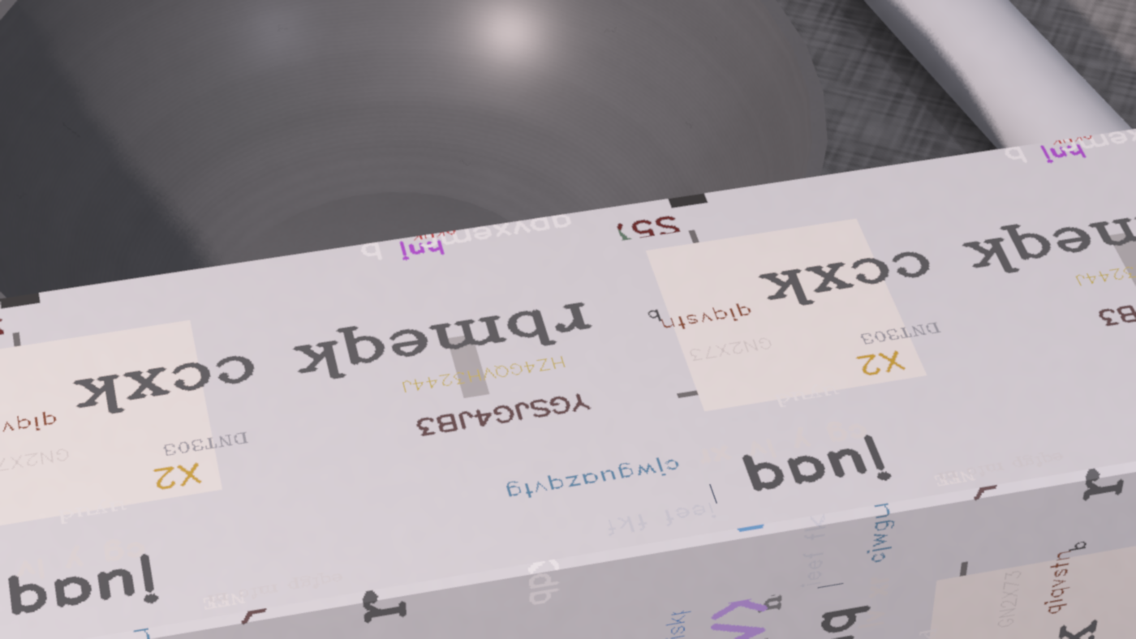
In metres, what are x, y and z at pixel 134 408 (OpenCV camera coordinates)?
(-0.048, 0.010, 0.320)

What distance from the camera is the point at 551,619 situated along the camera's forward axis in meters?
0.309

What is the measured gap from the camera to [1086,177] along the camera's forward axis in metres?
0.348

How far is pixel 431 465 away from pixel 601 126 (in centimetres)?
33.7

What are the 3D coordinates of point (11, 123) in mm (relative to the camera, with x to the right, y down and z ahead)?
(-116, -41, 609)

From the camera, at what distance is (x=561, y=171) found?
64.6cm

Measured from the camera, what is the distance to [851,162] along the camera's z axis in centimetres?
66.1

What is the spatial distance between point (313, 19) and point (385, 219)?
0.051 m

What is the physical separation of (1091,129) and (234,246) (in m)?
0.188

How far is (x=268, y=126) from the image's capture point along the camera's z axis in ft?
2.138

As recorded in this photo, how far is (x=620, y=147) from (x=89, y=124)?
0.379 ft

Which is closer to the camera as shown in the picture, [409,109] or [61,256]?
[61,256]

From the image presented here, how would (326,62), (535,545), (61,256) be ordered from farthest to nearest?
(326,62), (61,256), (535,545)

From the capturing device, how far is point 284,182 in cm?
64.8

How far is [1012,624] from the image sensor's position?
327 millimetres

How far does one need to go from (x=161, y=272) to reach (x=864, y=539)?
337mm

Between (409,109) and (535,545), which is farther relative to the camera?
(409,109)

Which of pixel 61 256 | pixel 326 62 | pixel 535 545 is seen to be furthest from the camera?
pixel 326 62

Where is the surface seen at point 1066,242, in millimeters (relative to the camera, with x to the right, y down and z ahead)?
(58, -9, 339)

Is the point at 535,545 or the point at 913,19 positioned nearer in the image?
the point at 535,545

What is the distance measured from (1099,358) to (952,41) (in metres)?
0.343

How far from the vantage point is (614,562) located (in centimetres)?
30.5

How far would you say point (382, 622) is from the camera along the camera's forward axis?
30.3 centimetres
